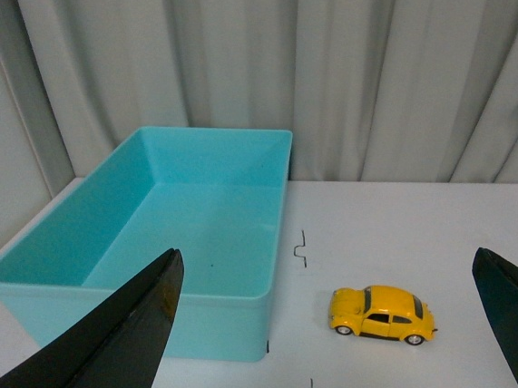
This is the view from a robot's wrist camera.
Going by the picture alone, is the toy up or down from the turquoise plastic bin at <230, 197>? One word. down
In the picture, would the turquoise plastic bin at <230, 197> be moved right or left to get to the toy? right
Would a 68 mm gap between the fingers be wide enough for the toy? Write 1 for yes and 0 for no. 1
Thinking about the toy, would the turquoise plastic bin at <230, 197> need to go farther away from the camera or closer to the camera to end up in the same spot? closer
